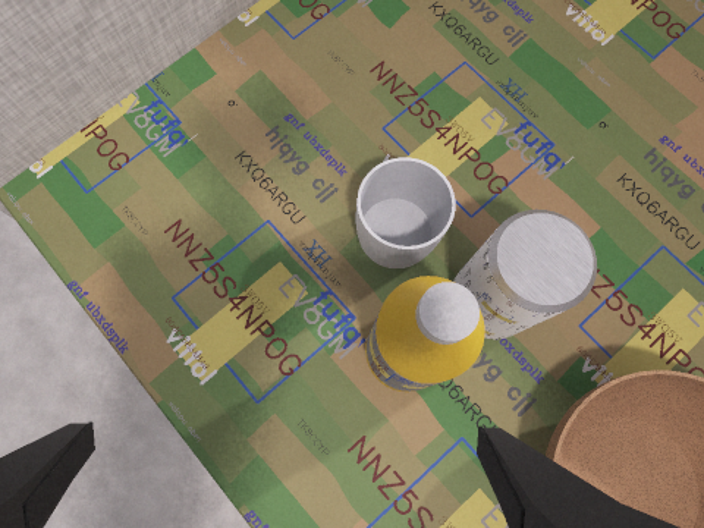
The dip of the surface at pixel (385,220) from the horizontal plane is 0°.
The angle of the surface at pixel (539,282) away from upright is 90°.
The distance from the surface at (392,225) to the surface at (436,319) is 0.203 meters.
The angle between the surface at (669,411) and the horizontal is 54°.
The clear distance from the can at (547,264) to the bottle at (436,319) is 0.017 meters.
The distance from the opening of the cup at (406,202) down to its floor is 0.066 meters.
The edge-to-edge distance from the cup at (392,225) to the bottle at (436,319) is 0.032 meters.
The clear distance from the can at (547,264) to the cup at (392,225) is 0.026 meters.
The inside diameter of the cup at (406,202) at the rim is 0.066 meters.
